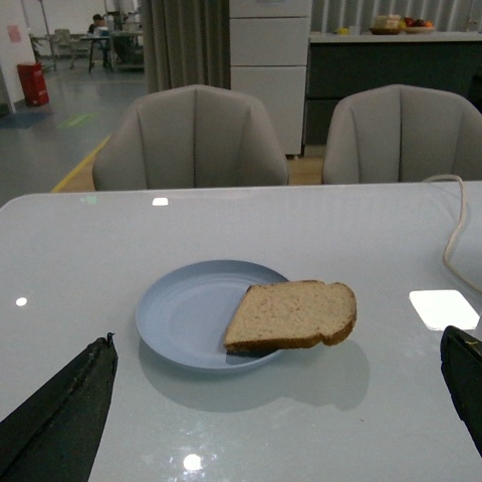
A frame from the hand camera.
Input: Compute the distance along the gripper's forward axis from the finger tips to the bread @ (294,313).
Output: 26 cm
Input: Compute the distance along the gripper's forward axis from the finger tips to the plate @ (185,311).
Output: 31 cm
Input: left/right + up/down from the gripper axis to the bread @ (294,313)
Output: 6 cm right and 21 cm down
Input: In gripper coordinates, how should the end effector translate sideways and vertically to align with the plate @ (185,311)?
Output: 7 cm left and 25 cm down
